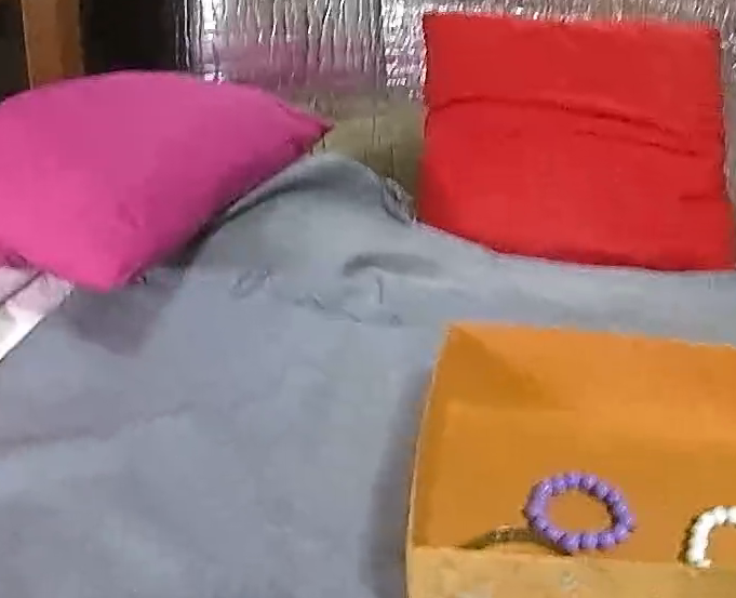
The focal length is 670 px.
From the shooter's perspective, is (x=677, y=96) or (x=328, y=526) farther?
(x=677, y=96)

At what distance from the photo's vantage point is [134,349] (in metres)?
0.515

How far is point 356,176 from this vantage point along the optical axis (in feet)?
2.157

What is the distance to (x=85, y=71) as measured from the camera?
2.785 ft

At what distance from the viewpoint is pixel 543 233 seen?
746mm

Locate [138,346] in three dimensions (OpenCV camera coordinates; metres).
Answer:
(-0.186, 0.033, 0.517)

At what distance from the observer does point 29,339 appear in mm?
536

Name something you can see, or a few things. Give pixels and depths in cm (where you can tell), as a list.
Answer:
- purple bracelet (577, 513)
- grey cloth (116, 489): 36.5 cm

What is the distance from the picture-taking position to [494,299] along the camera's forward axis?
56.7 centimetres

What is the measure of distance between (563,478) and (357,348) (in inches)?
8.32

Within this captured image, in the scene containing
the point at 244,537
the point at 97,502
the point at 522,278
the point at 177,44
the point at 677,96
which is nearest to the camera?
the point at 244,537

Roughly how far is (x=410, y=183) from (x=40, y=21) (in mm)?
603

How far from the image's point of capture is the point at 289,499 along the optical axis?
35.2 cm

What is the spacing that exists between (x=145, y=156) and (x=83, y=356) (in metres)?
0.168

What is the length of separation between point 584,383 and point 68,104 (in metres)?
0.517

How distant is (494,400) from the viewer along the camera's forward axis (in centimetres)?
42.0

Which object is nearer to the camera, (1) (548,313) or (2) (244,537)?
(2) (244,537)

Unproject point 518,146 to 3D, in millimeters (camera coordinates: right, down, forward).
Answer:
(180, -194, 794)
